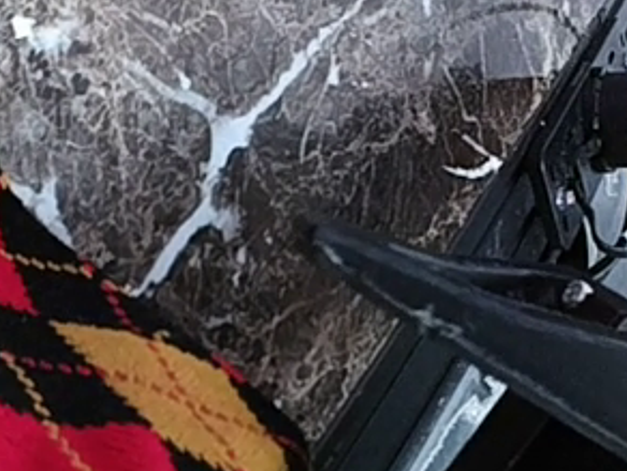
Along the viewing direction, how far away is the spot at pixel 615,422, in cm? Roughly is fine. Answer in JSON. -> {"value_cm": 12}
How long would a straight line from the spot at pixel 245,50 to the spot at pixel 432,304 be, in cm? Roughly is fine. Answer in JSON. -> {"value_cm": 13}
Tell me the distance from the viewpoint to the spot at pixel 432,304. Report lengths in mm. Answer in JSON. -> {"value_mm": 129}
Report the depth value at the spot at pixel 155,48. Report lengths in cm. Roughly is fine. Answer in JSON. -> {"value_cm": 21}
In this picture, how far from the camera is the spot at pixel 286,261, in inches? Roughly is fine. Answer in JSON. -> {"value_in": 10}
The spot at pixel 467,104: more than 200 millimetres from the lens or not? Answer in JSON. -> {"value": true}
